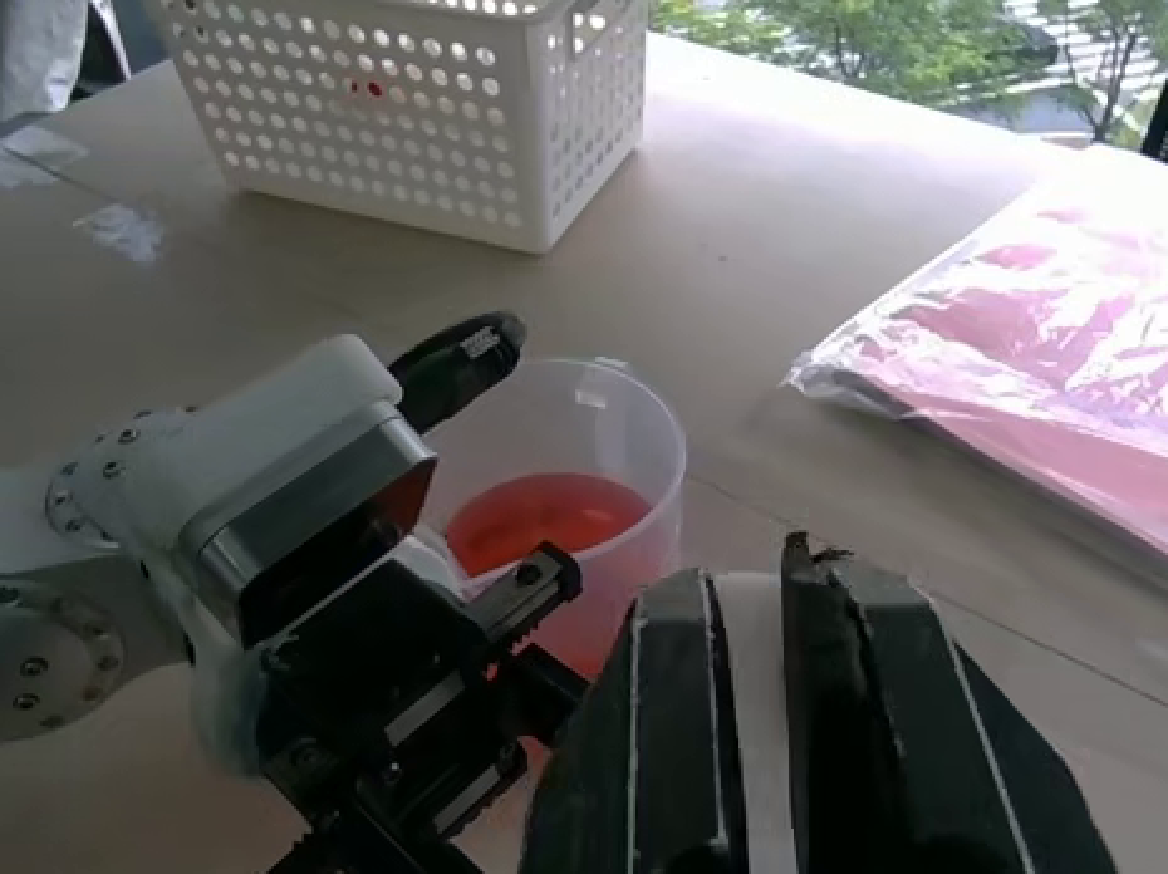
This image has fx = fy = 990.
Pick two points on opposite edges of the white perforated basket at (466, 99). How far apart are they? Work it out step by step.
Physical span ~ 26.1 cm
Edge pixels: (189, 99), (644, 99)
Span in the image = 644 - 189 = 455 px
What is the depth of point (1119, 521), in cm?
40.7
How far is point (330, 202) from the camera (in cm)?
59.1
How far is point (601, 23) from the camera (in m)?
0.508
